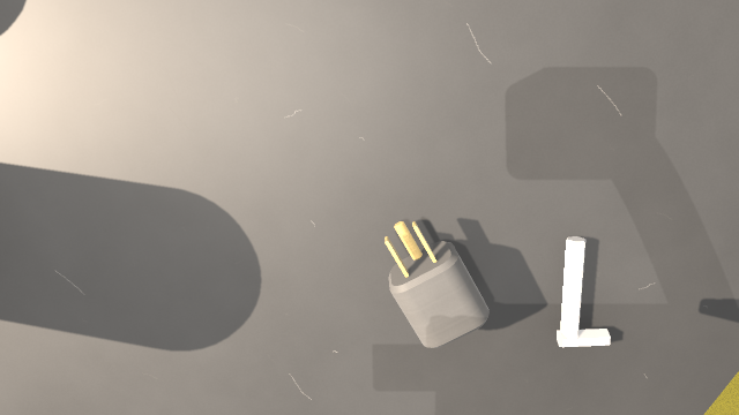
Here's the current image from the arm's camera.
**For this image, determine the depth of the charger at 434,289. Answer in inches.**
Depth: 6.9 inches.

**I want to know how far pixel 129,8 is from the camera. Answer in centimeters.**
Depth: 17.7 centimeters.

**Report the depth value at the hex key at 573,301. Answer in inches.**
Depth: 7.9 inches.

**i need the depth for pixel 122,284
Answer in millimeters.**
Its depth is about 207 millimeters.

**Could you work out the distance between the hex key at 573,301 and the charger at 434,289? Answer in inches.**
Best guess: 2.8 inches.

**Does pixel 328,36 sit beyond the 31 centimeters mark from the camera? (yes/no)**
No

